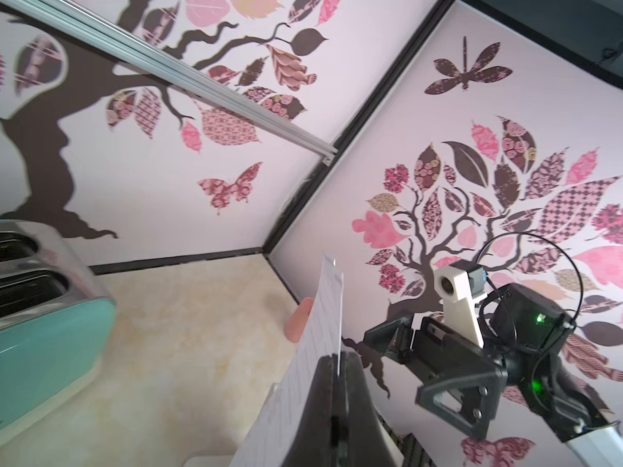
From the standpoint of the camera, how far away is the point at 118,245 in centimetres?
61.7

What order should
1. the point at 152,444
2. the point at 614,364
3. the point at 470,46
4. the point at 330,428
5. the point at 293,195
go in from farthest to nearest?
the point at 293,195
the point at 470,46
the point at 614,364
the point at 152,444
the point at 330,428

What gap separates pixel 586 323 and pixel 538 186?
319 mm

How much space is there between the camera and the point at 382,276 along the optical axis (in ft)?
2.634

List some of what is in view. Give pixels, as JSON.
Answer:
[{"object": "sheet", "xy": [313, 343]}, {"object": "pink cup", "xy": [301, 320]}]

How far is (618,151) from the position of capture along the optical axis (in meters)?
0.527

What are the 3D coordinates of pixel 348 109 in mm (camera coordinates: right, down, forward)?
(116, -355, 781)

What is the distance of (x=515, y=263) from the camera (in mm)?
631

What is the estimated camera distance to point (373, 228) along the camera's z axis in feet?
2.676

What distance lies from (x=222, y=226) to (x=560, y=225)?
895 millimetres

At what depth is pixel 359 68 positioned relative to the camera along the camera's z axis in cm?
68.5

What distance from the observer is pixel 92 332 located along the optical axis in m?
0.359

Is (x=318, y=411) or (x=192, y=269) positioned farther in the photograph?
(x=192, y=269)

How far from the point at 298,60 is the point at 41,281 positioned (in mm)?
544

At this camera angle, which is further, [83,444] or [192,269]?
[192,269]

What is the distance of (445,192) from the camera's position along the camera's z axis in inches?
27.83

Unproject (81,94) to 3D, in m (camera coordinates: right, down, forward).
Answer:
(-0.326, -0.187, 0.398)

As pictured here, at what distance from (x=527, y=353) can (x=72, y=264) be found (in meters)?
0.578
